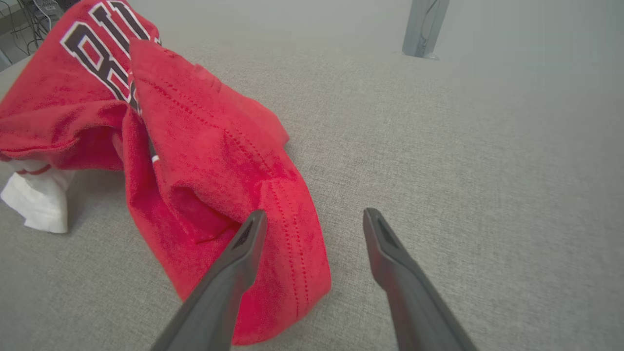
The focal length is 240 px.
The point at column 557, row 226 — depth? 15.4 centimetres
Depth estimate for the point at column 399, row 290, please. 6.9 centimetres
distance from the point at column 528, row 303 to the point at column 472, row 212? 6.0 centimetres
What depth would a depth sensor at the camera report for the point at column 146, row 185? 12.3 centimetres
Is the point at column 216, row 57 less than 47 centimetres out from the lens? yes
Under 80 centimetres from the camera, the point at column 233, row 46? yes
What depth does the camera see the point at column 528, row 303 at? 13.1 centimetres
